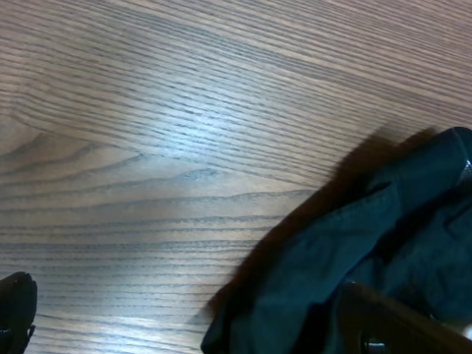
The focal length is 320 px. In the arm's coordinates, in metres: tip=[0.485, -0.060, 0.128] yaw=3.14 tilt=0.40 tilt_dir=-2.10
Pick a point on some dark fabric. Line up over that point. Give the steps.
Dark fabric: at (434, 239)
Spot straight below the gripper: (148, 204)
Gap right in the picture ≈ 0.195 m
Gap up in the picture ≈ -0.022 m
Picture right, in the arm's axes = (cos(yaw), sin(yaw)) = (cos(3.14), sin(3.14)) = (-1.000, 0.002)
Picture up, in the arm's axes = (-sin(yaw), cos(yaw)) = (-0.002, -1.000)
Move = gap right · picture right + gap up · picture up = 0.195 · (-1.000, 0.002) + (-0.022) · (-0.002, -1.000) = (-0.195, 0.022) m
New position = tip + move = (0.485, -0.060) + (-0.195, 0.022) = (0.290, -0.038) m
Distance to move = √((-0.195)² + 0.022²) = 0.196 m
Already lined up (within 0.02 m)? 0.196 ≥ 0.02, so no
